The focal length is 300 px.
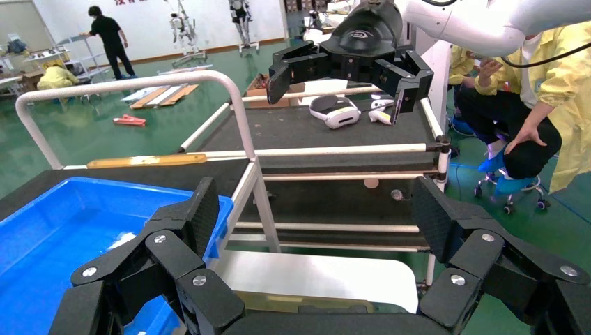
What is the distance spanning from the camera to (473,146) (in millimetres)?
2388

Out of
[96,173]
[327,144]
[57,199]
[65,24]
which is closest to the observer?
[57,199]

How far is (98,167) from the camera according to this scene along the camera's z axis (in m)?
0.86

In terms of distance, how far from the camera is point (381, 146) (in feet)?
3.54

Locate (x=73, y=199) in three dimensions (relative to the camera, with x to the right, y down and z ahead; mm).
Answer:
(-463, 60, 625)

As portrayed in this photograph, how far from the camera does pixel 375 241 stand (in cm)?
130.5

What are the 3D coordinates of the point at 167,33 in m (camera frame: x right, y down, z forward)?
(-2.472, -2.640, 5.789)

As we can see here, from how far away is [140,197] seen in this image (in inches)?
23.32

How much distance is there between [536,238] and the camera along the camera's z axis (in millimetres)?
1521

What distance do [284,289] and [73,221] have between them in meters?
0.47

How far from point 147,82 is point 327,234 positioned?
94.5 centimetres

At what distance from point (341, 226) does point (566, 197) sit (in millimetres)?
1471

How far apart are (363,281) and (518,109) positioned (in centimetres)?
126.4

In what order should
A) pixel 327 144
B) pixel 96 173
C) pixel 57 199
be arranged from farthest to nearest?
pixel 327 144 → pixel 96 173 → pixel 57 199

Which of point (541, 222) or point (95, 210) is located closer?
point (95, 210)

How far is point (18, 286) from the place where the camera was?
0.48 metres

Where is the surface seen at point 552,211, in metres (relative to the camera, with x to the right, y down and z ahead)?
(1.438, 0.224, 1.687)

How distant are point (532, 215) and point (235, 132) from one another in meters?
1.68

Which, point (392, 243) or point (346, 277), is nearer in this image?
point (346, 277)

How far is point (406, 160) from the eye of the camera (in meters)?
1.07

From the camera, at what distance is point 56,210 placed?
59.3 cm

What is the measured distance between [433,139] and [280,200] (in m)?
0.74

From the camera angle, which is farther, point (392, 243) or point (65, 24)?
point (65, 24)
